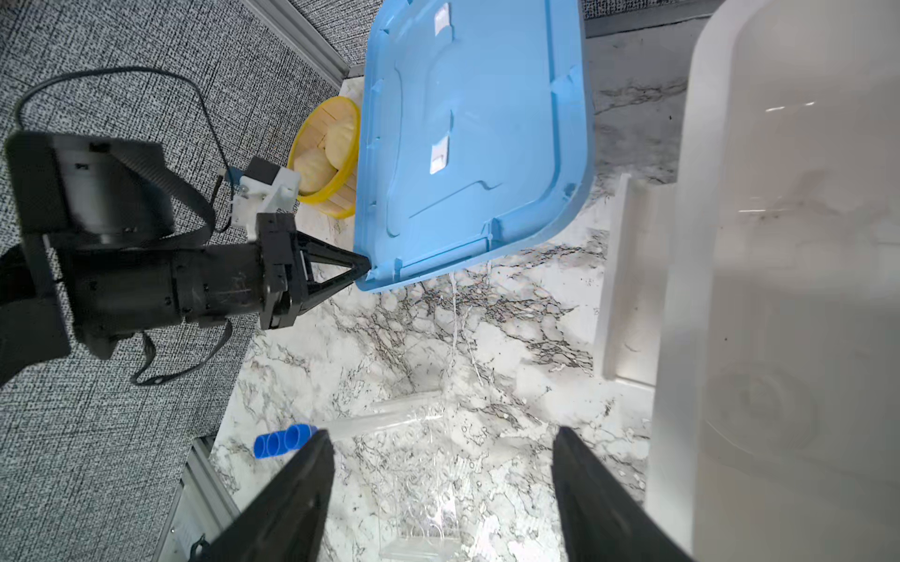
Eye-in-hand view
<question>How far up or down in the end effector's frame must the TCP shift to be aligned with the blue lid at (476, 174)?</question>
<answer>Up by 42 millimeters</answer>
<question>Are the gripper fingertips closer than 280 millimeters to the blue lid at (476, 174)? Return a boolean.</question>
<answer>True</answer>
